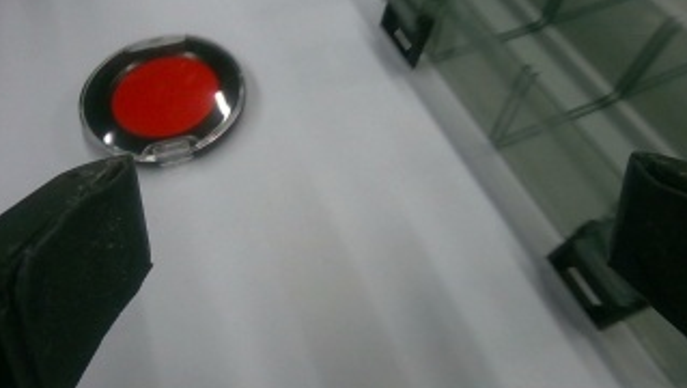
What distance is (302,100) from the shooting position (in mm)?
187

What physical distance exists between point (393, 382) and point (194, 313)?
63mm

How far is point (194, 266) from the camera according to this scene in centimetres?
15.1

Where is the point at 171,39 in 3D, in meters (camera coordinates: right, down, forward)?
(-0.071, -0.063, 0.189)

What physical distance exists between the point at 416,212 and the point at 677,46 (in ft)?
0.353

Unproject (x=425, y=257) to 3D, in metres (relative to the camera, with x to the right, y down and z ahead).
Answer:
(0.027, 0.021, 0.154)

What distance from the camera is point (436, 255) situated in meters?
0.155

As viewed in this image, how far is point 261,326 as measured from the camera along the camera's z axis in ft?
0.467

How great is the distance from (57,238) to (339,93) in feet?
0.457

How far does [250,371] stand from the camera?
0.446 feet

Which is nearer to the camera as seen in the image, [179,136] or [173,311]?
[173,311]

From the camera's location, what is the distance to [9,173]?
0.549ft

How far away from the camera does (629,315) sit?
133 mm

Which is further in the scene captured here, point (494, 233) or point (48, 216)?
point (494, 233)

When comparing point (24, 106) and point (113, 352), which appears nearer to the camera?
point (113, 352)

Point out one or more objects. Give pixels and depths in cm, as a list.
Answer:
- red disc (166, 95): 17.7 cm
- box (623, 82): 18.5 cm

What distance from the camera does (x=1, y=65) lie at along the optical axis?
19.3 centimetres

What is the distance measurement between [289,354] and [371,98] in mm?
102
